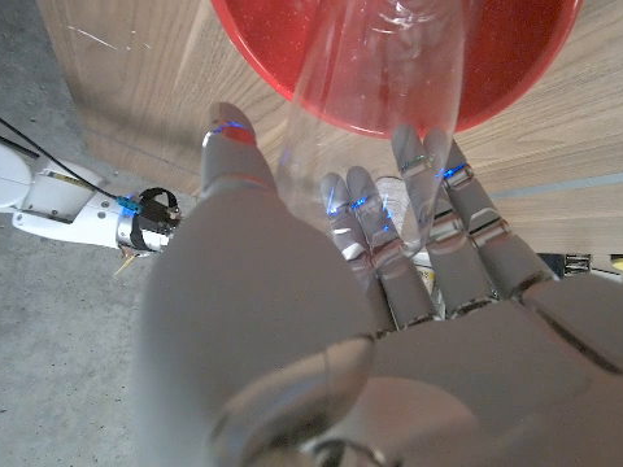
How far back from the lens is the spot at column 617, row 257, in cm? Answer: The camera is 48.3 centimetres from the spot at column 617, row 257.
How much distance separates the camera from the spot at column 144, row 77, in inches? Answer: About 13.5 inches from the camera.
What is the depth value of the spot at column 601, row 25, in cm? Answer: It's 14.5 centimetres away.
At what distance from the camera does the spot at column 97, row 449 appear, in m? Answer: Approximately 0.722 metres.
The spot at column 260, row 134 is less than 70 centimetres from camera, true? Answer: yep
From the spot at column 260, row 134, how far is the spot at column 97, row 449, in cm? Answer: That's roughly 79.8 centimetres.
